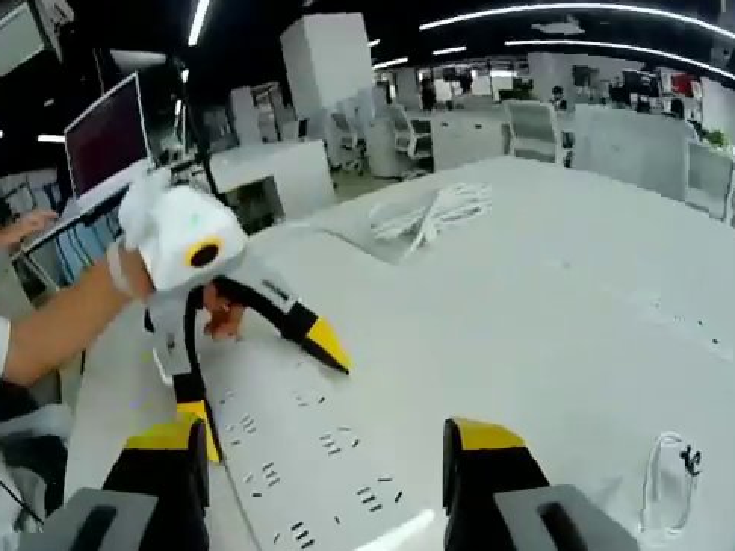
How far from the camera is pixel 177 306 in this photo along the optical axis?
215 millimetres

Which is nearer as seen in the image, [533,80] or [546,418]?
[546,418]

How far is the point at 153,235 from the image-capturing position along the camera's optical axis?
177mm

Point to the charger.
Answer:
[666,480]

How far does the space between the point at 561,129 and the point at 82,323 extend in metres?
2.689

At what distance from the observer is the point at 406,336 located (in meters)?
0.295

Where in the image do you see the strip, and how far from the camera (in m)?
(292,488), 0.164 m

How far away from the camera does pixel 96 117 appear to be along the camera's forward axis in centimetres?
53.5

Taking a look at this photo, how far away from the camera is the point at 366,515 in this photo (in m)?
0.149

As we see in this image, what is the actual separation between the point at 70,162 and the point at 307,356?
955mm

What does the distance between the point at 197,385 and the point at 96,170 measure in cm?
80.3

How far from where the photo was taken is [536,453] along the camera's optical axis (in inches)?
6.57

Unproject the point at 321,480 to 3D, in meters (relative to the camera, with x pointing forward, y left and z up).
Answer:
(0.170, 0.025, -0.128)

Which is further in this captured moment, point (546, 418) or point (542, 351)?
point (542, 351)

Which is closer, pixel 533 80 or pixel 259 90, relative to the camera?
pixel 533 80

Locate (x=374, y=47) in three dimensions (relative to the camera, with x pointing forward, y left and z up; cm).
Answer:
(463.4, -26.4, 402.7)

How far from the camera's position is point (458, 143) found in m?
2.631

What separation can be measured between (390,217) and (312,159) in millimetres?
1777

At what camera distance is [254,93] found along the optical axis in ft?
15.737
